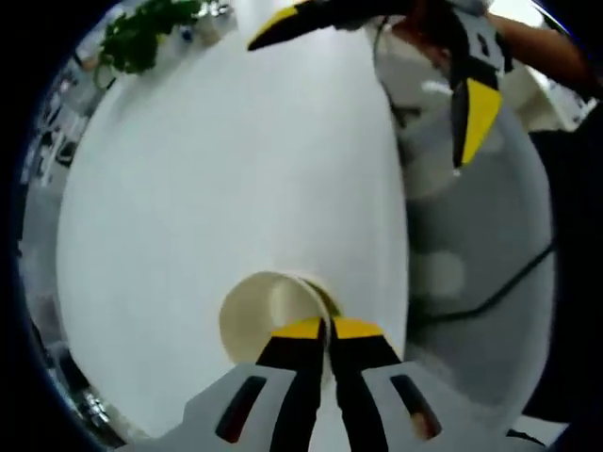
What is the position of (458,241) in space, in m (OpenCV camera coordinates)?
(0.165, 0.012, 0.203)

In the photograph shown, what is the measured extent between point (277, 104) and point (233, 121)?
0.073 metres

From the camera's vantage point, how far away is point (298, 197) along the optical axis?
9.26 inches

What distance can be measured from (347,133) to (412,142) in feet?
0.310

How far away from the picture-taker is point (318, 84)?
266mm

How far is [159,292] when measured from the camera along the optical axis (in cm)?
21.1

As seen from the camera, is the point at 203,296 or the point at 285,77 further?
the point at 285,77

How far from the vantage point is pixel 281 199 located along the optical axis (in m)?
0.235

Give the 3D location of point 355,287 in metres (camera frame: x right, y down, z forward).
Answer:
(0.038, 0.063, 0.221)

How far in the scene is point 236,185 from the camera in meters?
0.236

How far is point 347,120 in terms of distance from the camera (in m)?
0.254

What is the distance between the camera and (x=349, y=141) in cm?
24.9

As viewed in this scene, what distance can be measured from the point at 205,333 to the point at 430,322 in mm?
293

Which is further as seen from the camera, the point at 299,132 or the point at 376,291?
the point at 299,132

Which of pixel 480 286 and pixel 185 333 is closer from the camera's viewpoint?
pixel 480 286

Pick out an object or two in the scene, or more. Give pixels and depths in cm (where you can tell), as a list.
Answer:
- paper cup (273, 315)
- white table (226, 169): 24.0 cm

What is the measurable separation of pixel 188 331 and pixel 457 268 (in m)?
0.358

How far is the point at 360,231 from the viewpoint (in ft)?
0.756
